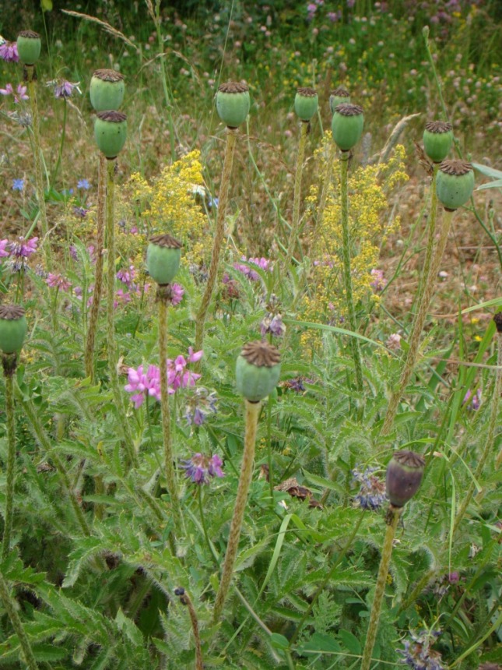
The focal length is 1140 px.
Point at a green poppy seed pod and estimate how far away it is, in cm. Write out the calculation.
Position in the image: (258, 370)
Endpoints: (251, 402), (264, 342)
Apparent size = sqrt((264 - 251)^2 + (402 - 342)^2) = 61 px
Actual size: about 3.1 cm
Distance from the camera = focal length * actual size / apparent size = 1140 * 3.1 / 61 = 57.9 cm
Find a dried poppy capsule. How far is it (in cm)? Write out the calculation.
Position in the image: (403, 477)
Endpoints: (395, 506), (411, 451)
Apparent size = sqrt((411 - 395)^2 + (506 - 451)^2) = 57 px
Actual size: about 2.9 cm
Distance from the camera = focal length * actual size / apparent size = 1140 * 2.9 / 57 = 58.0 cm
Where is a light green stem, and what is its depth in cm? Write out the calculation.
Position in the image: (111, 313)
Endpoints: (109, 161), (135, 465)
Apparent size = sqrt((135 - 109)^2 + (465 - 161)^2) = 305 px
Actual size: about 19.1 cm
Distance from the camera = focal length * actual size / apparent size = 1140 * 19.1 / 305 = 71.4 cm
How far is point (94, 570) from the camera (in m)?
0.812
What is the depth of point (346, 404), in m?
0.870
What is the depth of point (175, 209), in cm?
99.8
